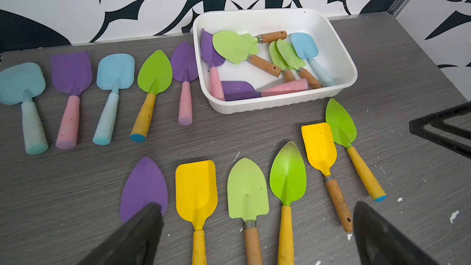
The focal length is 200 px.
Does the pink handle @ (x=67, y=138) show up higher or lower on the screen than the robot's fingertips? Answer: Higher
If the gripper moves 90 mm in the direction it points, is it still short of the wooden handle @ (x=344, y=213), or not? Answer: Yes
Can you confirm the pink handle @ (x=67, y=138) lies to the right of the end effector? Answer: No
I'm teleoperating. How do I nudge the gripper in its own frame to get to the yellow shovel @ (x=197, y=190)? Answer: Left by 94 mm / down by 185 mm / forward by 174 mm
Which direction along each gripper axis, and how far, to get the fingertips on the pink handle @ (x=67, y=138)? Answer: Left by 312 mm / down by 111 mm / forward by 209 mm
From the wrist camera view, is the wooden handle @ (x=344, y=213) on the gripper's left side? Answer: No
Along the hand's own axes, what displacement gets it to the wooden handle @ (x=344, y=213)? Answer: Right by 158 mm / down by 225 mm / forward by 161 mm
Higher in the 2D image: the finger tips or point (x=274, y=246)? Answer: The finger tips
